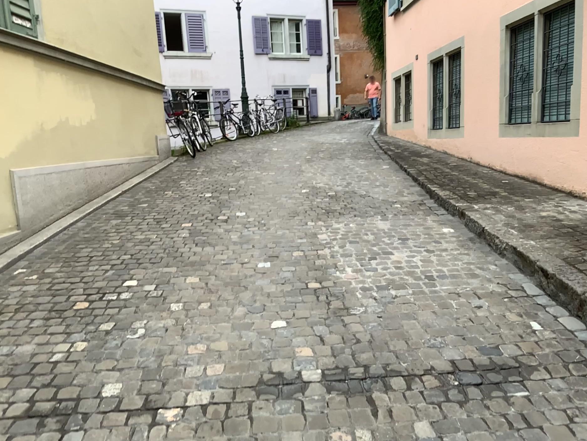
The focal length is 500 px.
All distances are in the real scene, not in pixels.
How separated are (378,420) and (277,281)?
4.96ft

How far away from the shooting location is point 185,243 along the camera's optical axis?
423cm

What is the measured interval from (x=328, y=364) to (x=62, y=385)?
1250 millimetres

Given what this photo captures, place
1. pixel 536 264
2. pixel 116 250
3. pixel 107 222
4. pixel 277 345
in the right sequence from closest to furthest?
pixel 277 345, pixel 536 264, pixel 116 250, pixel 107 222

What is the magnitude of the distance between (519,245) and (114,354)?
2712mm

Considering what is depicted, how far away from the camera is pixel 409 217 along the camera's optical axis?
15.8ft

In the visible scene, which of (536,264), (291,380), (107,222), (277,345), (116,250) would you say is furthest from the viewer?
(107,222)

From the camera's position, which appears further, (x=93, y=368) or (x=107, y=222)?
(x=107, y=222)

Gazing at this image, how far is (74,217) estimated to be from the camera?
16.0 ft

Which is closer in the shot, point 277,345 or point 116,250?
point 277,345

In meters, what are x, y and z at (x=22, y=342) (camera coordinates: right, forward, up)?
(-1.47, 2.71, -0.66)

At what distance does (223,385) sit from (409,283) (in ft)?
4.97

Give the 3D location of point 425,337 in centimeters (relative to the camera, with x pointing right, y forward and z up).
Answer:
(69, 263, -61)

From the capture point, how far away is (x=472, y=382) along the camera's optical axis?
2245mm

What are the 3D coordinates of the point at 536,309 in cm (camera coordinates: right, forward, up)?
(139, 287, -51)

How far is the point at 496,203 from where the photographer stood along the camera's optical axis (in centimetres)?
483

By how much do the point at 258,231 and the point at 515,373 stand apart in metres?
2.63

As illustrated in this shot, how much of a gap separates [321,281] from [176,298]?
0.97 meters

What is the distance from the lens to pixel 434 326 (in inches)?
108

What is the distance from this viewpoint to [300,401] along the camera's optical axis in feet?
7.09

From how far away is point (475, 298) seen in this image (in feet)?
10.0

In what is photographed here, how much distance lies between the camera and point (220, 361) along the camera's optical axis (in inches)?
97.7
